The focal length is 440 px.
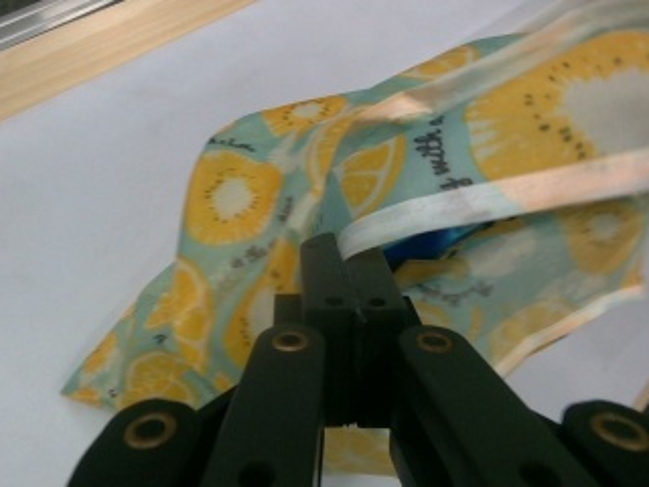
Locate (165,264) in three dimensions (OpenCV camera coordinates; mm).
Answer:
(-120, 16, 325)

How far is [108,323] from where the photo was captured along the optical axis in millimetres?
302

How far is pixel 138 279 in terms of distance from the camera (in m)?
0.317

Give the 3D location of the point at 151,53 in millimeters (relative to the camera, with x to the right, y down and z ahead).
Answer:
(-152, -166, 373)

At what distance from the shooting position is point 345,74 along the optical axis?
1.393ft

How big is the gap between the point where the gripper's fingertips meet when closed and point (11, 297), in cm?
28.3

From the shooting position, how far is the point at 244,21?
0.410m

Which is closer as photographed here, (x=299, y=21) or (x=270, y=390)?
(x=270, y=390)

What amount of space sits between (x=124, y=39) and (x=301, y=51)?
0.160 m

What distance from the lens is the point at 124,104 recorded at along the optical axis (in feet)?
1.158

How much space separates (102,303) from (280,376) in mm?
285

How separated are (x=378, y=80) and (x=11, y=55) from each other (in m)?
0.324

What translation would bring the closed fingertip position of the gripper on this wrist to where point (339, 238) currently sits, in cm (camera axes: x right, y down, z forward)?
(0.2, -0.9, 1.3)

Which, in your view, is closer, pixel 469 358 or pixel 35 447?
pixel 469 358

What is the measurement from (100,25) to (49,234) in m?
0.200

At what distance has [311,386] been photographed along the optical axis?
0.208 ft

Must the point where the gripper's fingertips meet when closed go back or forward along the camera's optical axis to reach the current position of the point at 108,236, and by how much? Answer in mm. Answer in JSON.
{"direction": "forward", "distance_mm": 205}

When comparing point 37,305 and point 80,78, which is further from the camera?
point 80,78

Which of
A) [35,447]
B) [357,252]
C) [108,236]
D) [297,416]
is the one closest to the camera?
[297,416]

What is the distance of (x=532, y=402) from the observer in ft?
1.242

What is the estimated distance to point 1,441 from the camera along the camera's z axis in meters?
0.265

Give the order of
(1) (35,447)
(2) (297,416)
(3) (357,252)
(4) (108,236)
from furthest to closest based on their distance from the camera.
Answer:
(4) (108,236) → (1) (35,447) → (3) (357,252) → (2) (297,416)

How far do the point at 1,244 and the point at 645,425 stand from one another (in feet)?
1.190

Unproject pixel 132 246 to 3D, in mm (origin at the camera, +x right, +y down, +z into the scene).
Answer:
(-145, 2, 322)

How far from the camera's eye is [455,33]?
480 millimetres

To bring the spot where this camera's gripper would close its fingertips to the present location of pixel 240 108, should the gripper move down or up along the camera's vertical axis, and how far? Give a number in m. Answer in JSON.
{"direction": "up", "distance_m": 0.126}
